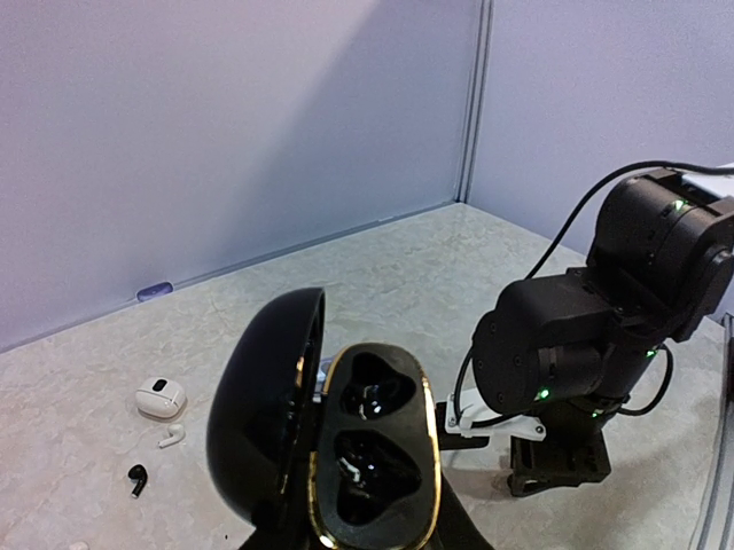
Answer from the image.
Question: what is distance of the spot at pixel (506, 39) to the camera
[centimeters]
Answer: That's 78.6 cm.

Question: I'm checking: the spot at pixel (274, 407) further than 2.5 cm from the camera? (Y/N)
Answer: Y.

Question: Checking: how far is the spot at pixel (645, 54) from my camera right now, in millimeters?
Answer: I'd say 556 mm.

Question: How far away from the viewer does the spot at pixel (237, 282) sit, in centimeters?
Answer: Maybe 58.5 cm.

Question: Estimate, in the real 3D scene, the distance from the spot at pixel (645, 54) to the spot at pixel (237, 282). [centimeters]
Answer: Looks like 87.9 cm.

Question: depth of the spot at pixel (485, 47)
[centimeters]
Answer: Approximately 82.6 cm.

